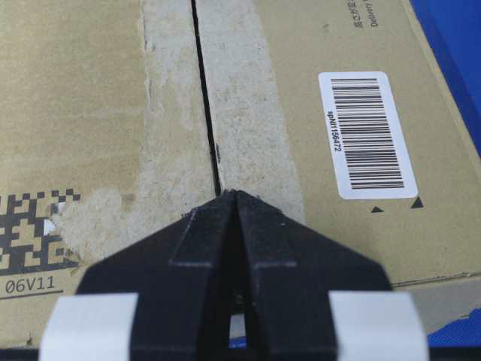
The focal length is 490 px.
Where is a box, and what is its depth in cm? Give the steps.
Pixel: (267, 49)
Edges: (220, 179), (472, 144)
Size in pixels = √((472 − 220)² + (179 − 144)²) = 254 px
True size ≈ 9.5 cm
Depth = focal length × true size ÷ size in pixels = 490 × 9.5 ÷ 254 = 18.3 cm
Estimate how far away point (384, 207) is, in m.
0.167
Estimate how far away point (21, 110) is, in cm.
18.3
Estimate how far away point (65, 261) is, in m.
0.155
